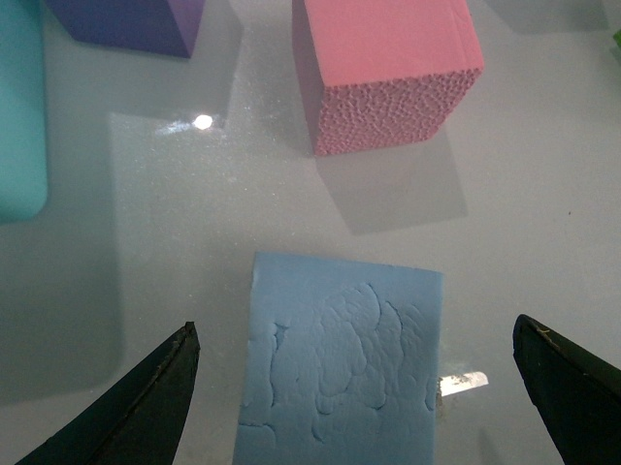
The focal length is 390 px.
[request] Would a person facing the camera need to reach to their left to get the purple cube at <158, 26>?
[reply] No.
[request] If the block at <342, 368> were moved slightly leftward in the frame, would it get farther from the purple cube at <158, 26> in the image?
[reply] No.
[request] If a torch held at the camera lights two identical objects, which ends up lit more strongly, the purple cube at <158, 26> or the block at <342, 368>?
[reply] The block.
